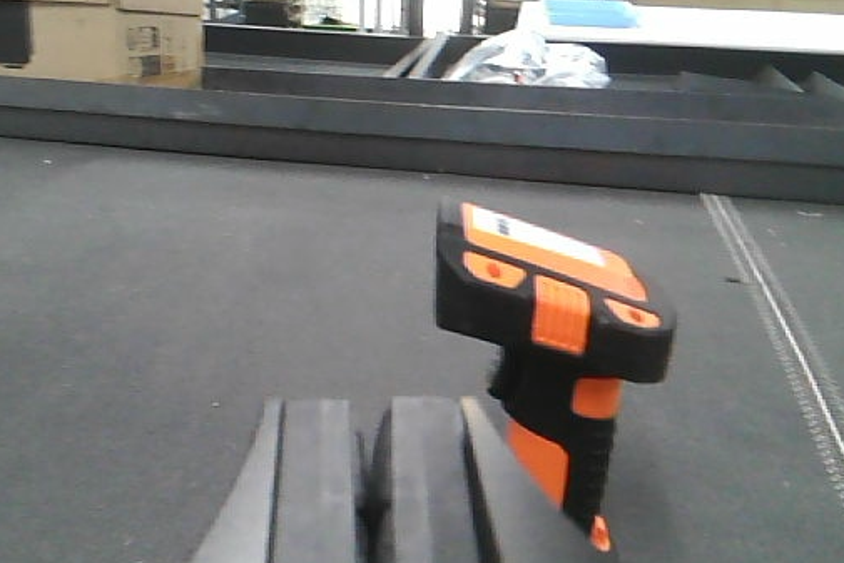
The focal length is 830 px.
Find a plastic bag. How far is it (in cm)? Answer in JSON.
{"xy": [515, 57], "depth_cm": 160.4}
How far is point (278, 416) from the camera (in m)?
0.11
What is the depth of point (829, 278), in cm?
70.9
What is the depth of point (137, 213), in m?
0.82
